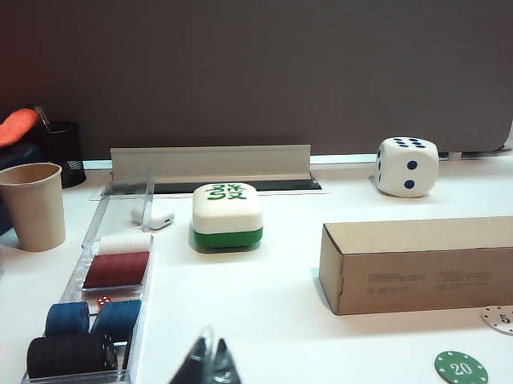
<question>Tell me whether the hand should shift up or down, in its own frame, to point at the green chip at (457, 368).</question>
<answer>down</answer>
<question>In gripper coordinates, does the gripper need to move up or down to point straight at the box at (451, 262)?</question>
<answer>down</answer>
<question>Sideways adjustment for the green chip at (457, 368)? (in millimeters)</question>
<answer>right by 174 mm</answer>
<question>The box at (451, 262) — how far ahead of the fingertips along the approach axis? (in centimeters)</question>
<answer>about 22.2 cm</answer>
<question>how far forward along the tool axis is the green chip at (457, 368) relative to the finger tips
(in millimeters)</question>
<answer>about 142 mm</answer>
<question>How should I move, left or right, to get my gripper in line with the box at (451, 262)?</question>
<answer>right</answer>
